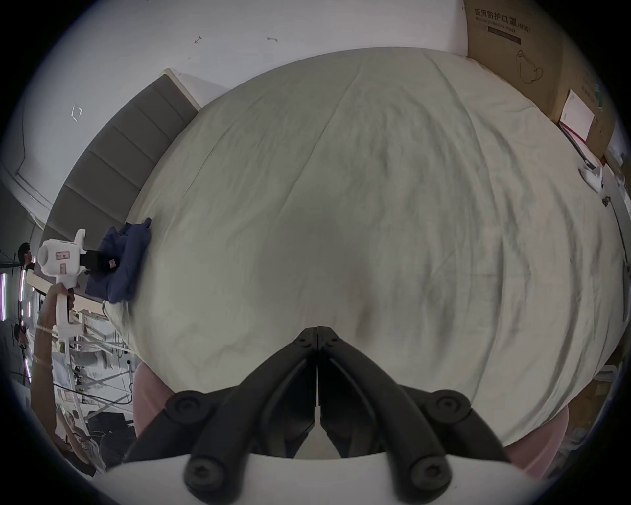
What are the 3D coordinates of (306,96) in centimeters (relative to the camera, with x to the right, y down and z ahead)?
(-1.8, -33.0, 30.5)

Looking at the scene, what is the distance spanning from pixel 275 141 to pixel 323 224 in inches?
7.30

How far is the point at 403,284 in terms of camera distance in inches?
5.26

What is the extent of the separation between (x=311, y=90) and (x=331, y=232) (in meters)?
0.373

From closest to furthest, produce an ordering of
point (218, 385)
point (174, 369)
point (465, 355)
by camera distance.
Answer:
point (465, 355) < point (218, 385) < point (174, 369)

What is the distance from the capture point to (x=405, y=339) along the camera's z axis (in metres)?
0.118

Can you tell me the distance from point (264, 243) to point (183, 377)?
0.199 metres

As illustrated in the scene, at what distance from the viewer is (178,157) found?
0.424m

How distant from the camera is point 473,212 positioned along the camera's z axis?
0.131m

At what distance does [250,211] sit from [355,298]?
157 millimetres

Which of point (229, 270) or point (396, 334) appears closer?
point (396, 334)

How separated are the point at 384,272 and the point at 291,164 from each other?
17.6 cm

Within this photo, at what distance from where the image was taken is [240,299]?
0.174m

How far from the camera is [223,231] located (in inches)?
8.53

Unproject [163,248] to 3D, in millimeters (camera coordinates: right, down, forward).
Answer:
(-267, -8, 259)

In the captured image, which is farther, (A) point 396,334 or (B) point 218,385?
(B) point 218,385

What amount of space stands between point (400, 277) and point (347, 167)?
5.18 inches

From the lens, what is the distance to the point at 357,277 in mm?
148

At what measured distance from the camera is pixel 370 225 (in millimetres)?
160

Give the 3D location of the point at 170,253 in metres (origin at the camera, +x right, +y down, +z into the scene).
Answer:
(-0.236, 0.001, 0.245)

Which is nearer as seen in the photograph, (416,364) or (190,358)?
(416,364)

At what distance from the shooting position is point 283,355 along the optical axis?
0.072m

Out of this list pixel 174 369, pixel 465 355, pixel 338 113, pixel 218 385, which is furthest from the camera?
pixel 338 113
